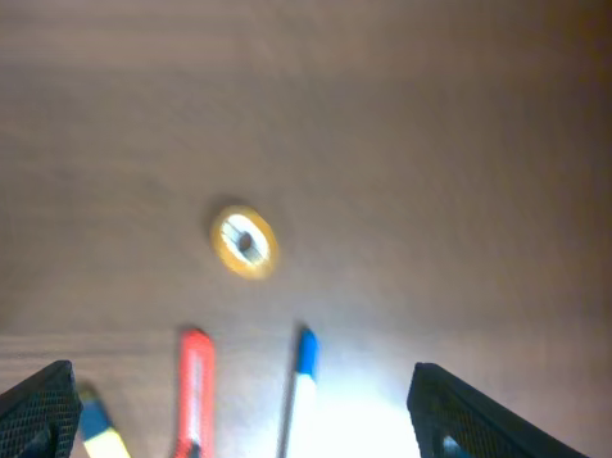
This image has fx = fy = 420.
fingers -> the blue-and-white pen: lateral, vertical, depth (centimetres)?

right 4.7, then down 26.0, then forward 19.1

